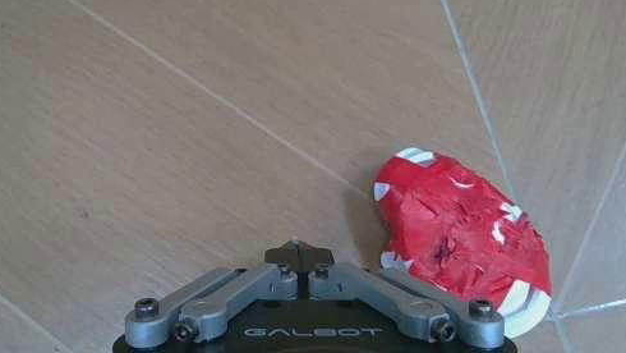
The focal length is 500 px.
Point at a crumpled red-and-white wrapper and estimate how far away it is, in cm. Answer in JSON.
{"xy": [460, 241], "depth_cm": 22.1}
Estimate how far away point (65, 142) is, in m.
0.258
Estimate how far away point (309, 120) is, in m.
0.274
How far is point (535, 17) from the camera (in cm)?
31.1
